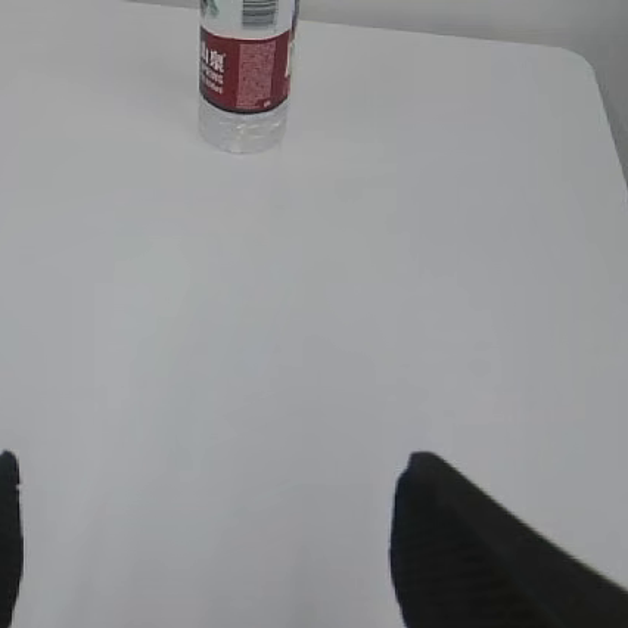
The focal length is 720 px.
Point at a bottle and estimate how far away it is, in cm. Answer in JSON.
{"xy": [248, 36], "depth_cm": 44.3}
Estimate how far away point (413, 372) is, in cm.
40.3
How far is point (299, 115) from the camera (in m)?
0.54
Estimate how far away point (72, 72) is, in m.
0.56
